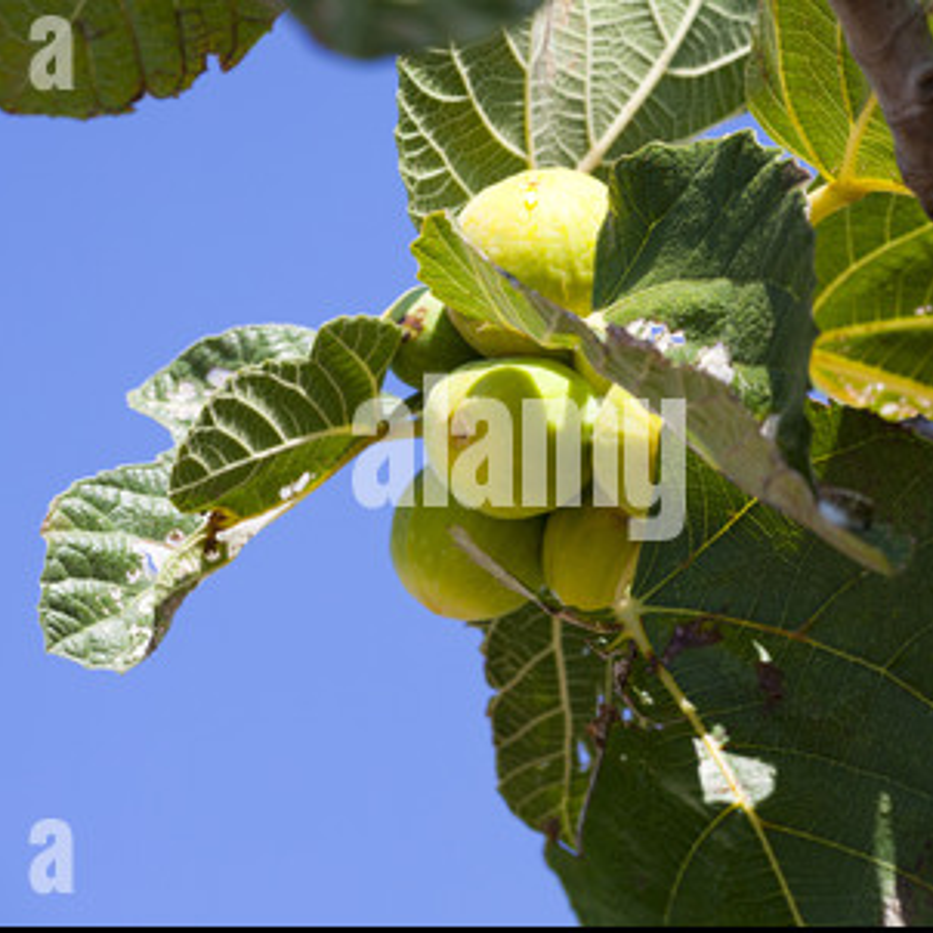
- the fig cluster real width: 6.0 centimeters
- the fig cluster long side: 11.3 centimeters
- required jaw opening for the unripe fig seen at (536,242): 3.7 centimeters
